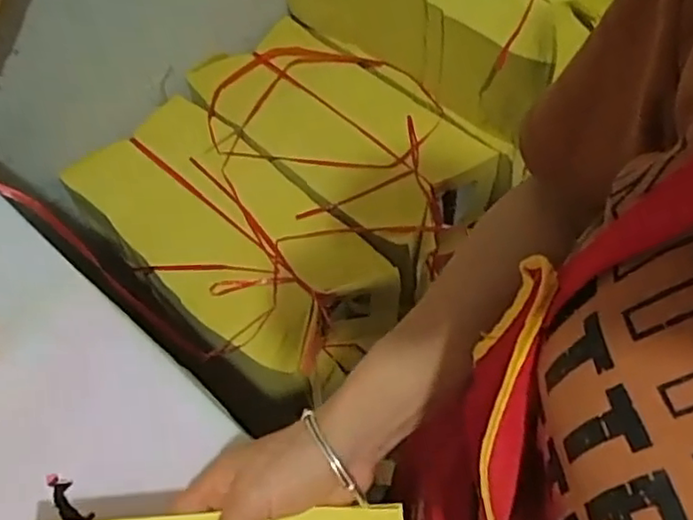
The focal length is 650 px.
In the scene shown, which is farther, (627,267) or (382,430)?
(382,430)

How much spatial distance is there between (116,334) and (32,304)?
0.080 meters

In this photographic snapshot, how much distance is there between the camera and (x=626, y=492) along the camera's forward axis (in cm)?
17.5

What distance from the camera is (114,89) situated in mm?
1018

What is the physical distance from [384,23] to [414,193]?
16.15 inches

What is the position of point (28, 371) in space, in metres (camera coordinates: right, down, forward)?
(-0.234, 0.082, 0.481)

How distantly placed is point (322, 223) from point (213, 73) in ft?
1.217

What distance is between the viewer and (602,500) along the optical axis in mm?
181

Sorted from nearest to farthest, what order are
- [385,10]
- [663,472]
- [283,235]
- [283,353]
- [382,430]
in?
[663,472], [382,430], [283,353], [283,235], [385,10]

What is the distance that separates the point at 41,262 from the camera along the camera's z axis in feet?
1.766

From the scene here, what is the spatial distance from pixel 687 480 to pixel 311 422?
211 mm

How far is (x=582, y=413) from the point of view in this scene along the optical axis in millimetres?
190

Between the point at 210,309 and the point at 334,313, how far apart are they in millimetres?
174

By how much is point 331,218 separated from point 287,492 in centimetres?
59.4

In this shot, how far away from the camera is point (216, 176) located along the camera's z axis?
949 millimetres

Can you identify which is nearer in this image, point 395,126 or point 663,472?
point 663,472

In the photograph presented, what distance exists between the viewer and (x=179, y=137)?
3.250 feet

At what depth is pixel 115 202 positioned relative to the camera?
907mm

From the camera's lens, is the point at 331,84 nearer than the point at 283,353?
No

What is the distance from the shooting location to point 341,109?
1049 mm

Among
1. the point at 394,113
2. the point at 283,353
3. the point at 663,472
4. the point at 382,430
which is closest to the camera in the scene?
the point at 663,472

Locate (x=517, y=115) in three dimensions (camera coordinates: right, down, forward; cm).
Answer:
(23.6, -19.9, 90.0)

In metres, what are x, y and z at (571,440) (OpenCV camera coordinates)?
(0.067, 0.054, 0.195)
